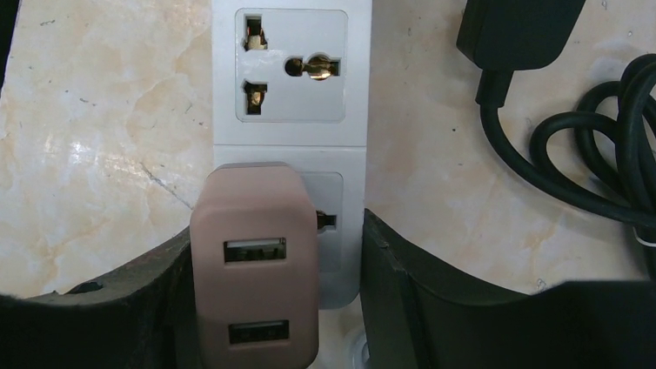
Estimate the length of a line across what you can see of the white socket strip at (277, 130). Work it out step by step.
Real size ≈ 4.6 cm
Edge pixels: (214, 130), (366, 130)
Size in the image = 366 − 214 = 152 px
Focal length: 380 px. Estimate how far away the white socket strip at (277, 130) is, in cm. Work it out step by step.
Depth = focal length × real size / size in the image = 380 × 4.6 / 152 = 11.5 cm
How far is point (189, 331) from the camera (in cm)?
9.3
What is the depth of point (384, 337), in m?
0.098
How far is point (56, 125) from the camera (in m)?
0.154
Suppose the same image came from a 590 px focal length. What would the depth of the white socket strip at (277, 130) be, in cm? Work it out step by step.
Depth = focal length × real size / size in the image = 590 × 4.6 / 152 = 17.9 cm
